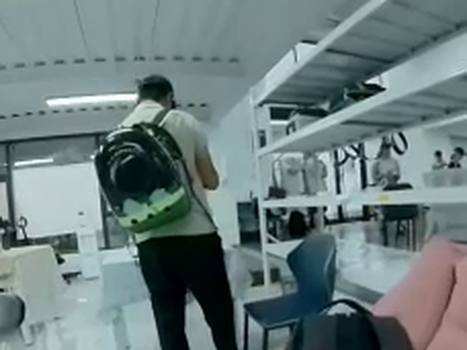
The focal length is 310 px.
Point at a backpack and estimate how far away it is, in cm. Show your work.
Location: (140, 164)
Opposite edges: (127, 126), (157, 226)
Apparent size = √((157 - 127)² + (226 - 126)²) = 104 px
Physical size ≈ 39.5 cm
Depth = focal length × physical size / apparent size = 310 × 39.5 / 104 = 117.7 cm
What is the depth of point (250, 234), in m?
5.397
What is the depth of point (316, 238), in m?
1.790
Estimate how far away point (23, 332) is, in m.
2.164
